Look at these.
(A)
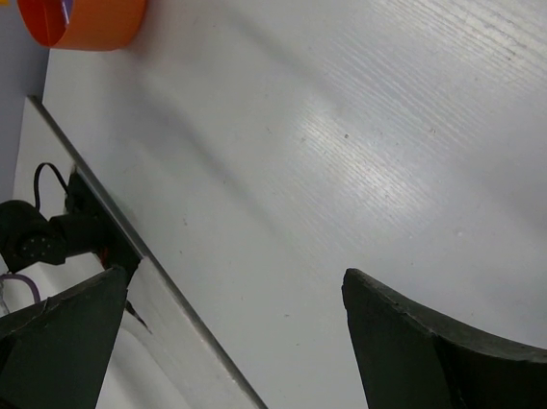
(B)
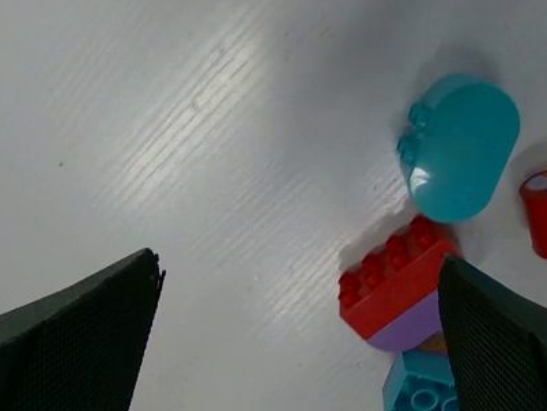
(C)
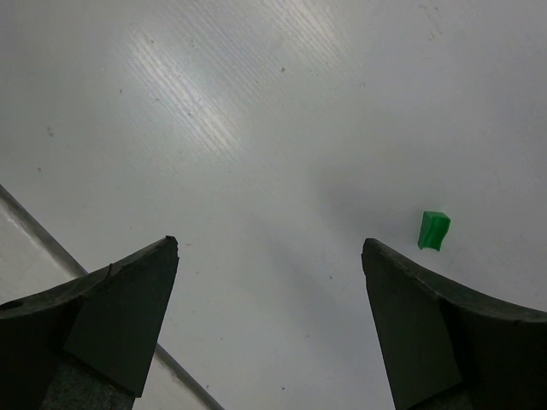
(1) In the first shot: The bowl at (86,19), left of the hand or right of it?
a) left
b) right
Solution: a
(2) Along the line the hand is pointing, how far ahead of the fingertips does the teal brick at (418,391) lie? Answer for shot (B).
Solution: 0.4 inches
